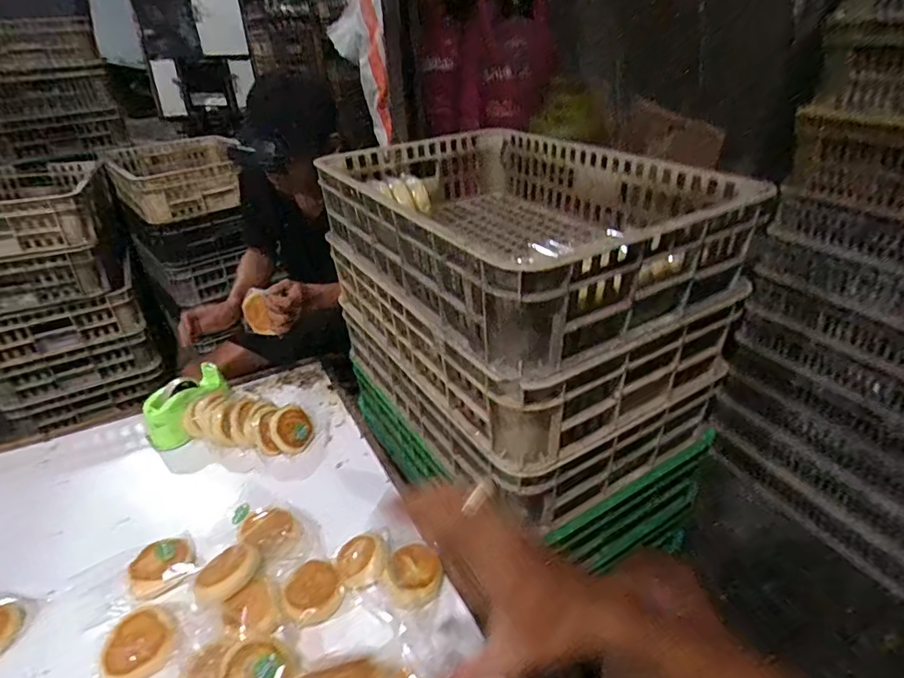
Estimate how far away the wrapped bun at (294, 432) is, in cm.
108.7
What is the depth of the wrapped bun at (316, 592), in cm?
78.9
